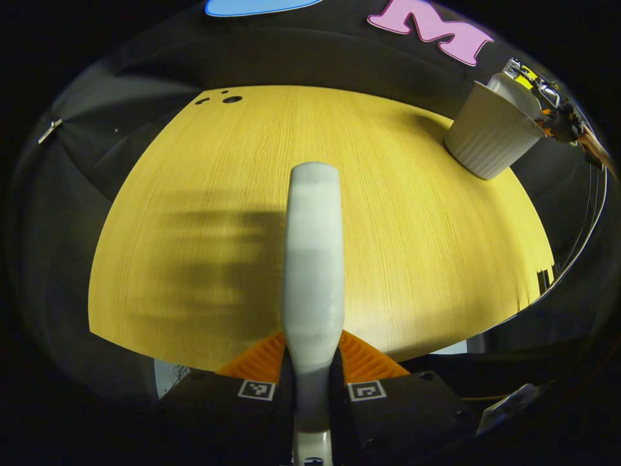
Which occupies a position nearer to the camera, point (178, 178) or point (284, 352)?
point (284, 352)

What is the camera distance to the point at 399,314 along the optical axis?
0.223 m

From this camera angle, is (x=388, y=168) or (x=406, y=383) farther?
(x=388, y=168)

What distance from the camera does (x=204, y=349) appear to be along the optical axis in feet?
0.586

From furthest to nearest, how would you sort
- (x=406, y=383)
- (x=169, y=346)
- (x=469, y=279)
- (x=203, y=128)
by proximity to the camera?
(x=203, y=128) → (x=469, y=279) → (x=169, y=346) → (x=406, y=383)

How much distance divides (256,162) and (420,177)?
0.970 ft

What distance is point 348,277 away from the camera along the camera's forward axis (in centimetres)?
24.1

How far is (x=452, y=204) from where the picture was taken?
316 mm

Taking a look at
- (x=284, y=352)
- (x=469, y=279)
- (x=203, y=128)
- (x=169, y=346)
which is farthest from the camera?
(x=203, y=128)

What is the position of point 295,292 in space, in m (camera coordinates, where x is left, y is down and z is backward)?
(0.008, 0.036, -0.105)

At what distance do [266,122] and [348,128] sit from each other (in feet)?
0.565

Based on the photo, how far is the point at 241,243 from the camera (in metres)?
0.245

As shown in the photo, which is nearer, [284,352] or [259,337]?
[284,352]

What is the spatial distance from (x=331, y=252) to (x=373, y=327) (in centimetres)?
16.5

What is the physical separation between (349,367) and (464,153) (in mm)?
528

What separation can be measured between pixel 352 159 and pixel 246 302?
0.987 feet

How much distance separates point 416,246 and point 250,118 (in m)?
0.429

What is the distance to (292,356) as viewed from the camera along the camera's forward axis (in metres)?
0.096

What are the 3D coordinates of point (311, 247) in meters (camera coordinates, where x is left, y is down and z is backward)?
(-0.001, 0.009, -0.113)

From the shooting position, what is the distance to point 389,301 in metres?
0.230

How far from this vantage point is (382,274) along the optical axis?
0.808 ft

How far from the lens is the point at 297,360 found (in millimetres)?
94

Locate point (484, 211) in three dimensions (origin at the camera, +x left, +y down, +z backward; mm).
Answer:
(-373, -54, -324)
